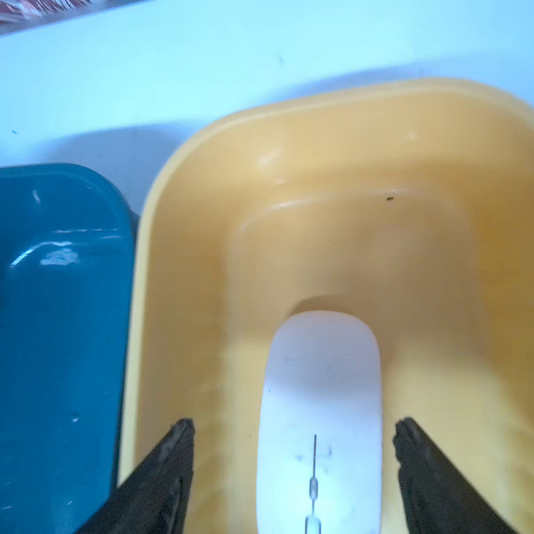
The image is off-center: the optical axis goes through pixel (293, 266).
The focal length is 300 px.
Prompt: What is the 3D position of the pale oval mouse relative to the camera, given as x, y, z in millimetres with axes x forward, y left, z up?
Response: (134, -12, -54)

